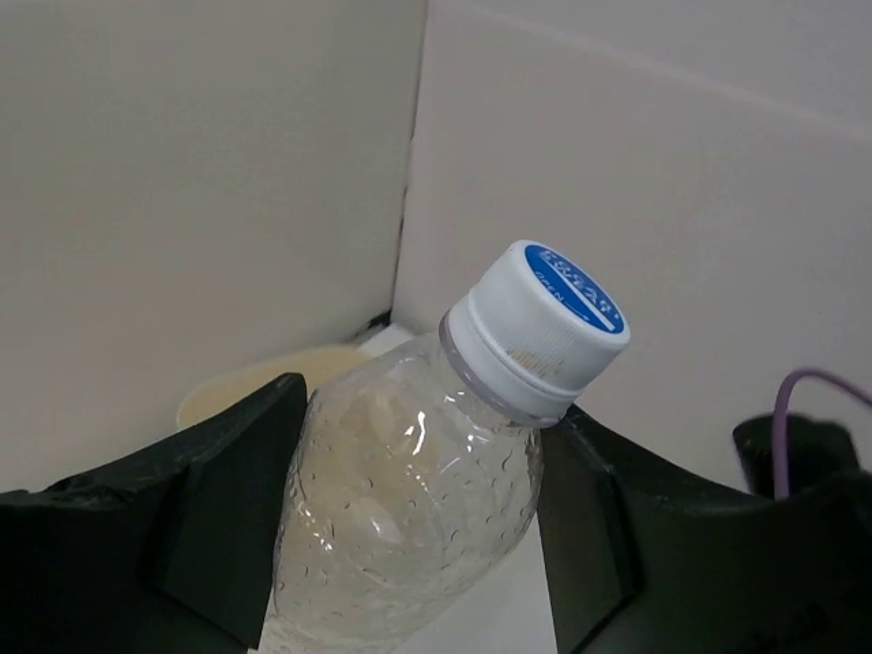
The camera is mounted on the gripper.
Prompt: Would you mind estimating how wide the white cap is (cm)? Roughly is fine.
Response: Approximately 3cm.

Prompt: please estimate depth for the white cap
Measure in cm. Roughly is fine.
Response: Approximately 9cm.

